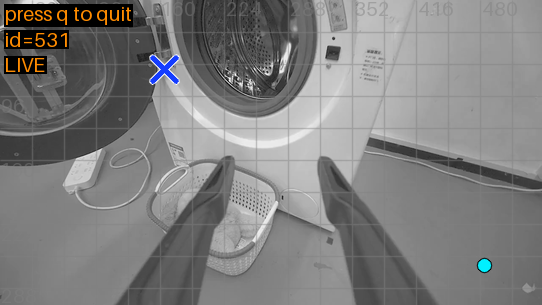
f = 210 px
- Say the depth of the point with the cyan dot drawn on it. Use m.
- 0.529 meters
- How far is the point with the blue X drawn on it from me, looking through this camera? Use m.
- 0.553 meters
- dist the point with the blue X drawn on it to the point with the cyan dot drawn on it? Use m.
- 1.012 meters
